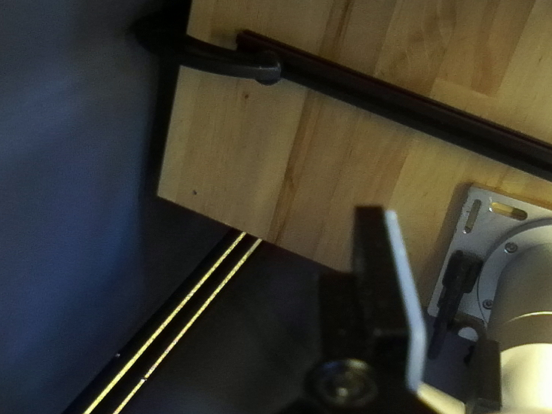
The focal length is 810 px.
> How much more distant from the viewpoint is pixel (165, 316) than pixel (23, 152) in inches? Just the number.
15.2
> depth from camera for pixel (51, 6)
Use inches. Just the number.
19.9
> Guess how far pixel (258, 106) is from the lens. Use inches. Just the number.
25.6
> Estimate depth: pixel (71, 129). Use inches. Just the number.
22.9
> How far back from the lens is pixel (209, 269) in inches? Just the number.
39.0
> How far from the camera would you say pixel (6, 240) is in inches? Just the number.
21.8
